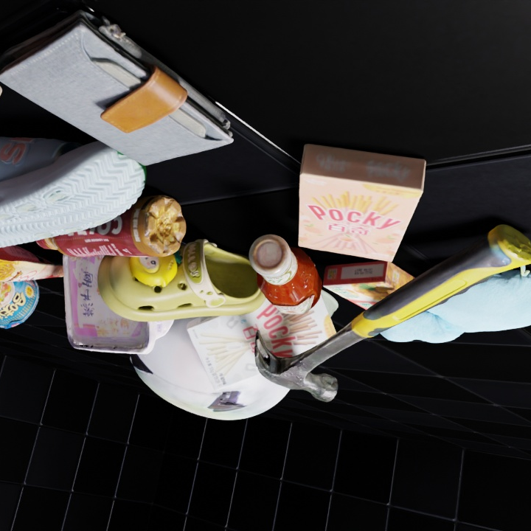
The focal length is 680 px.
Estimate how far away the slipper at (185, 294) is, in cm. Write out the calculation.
Edge pixels: (97, 286), (256, 275)
Physical size parallel to the image plane ≈ 16.8 cm
Size in pixels = √((256 − 97)² + (286 − 275)²) = 159 px
Depth = focal length × physical size ÷ size in pixels = 680 × 16.8 ÷ 159 = 71.8 cm
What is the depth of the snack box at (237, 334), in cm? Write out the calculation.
Edge pixels: (193, 345), (338, 305)
Physical size parallel to the image plane ≈ 17.2 cm
Size in pixels = √((338 − 193)² + (345 − 305)²) = 150 px
Depth = focal length × physical size ÷ size in pixels = 680 × 17.2 ÷ 150 = 78.0 cm
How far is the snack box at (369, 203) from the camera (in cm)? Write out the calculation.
Edge pixels: (299, 175), (422, 192)
Physical size parallel to the image plane ≈ 9.8 cm
Size in pixels = √((422 − 299)² + (192 − 175)²) = 124 px
Depth = focal length × physical size ÷ size in pixels = 680 × 9.8 ÷ 124 = 53.7 cm
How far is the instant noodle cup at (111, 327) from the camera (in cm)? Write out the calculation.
Edge pixels: (66, 320), (173, 320)
Physical size parallel to the image plane ≈ 13.2 cm
Size in pixels = 173 − 66 = 107 px
Depth = focal length × physical size ÷ size in pixels = 680 × 13.2 ÷ 107 = 83.9 cm
